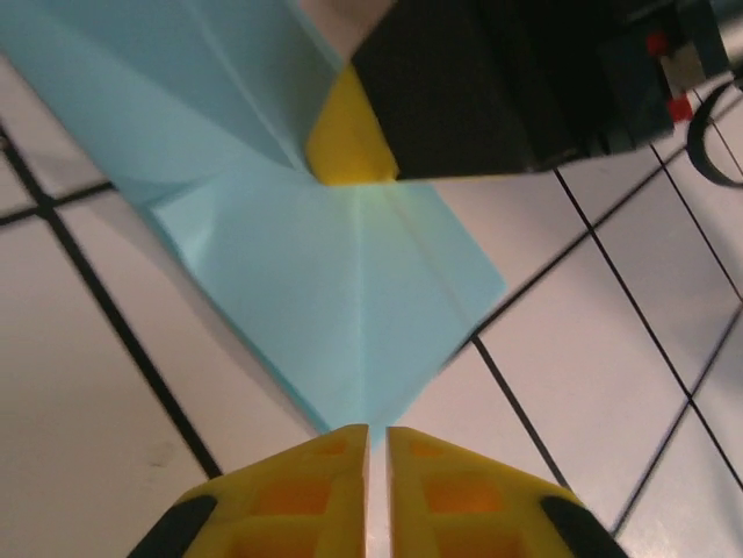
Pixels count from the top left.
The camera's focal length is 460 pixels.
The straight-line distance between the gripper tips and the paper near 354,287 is 7.0 centimetres.
